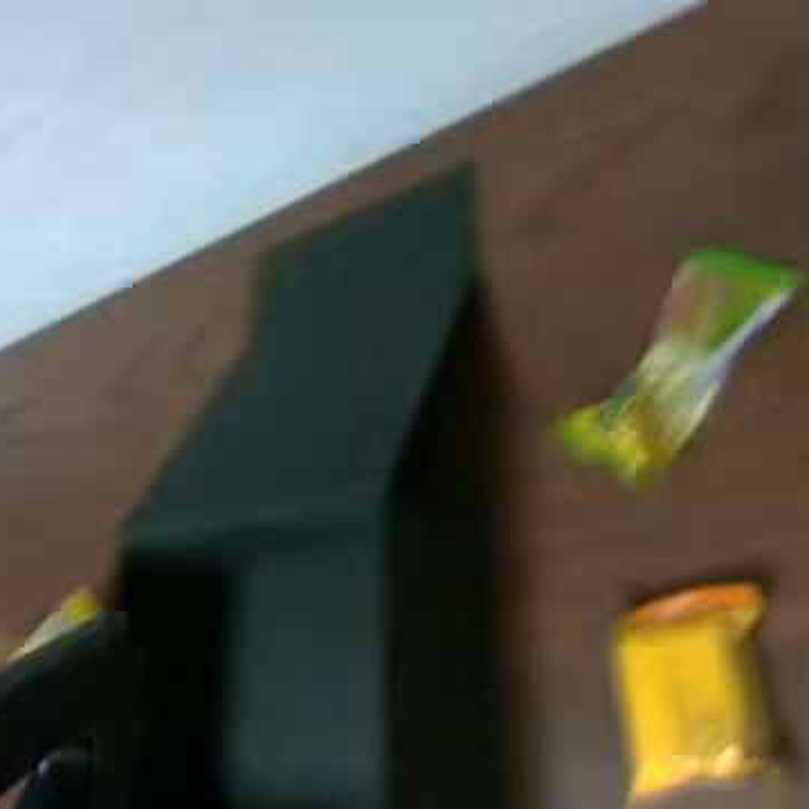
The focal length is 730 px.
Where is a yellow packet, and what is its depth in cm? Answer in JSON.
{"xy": [700, 733], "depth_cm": 27.7}
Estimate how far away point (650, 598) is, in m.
0.326
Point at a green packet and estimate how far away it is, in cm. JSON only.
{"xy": [623, 434], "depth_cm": 31.8}
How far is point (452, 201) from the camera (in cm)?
46.4
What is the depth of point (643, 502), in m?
0.341
